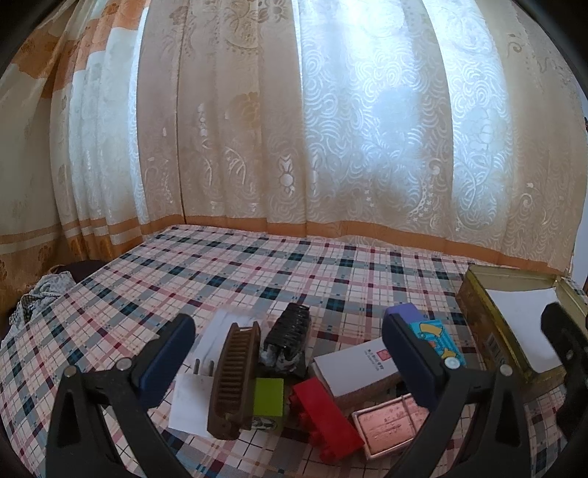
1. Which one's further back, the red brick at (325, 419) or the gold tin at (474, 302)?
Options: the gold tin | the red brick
the gold tin
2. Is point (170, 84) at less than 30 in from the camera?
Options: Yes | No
Yes
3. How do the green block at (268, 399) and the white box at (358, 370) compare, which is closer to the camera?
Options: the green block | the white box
the green block
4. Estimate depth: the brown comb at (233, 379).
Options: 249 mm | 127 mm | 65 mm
127 mm
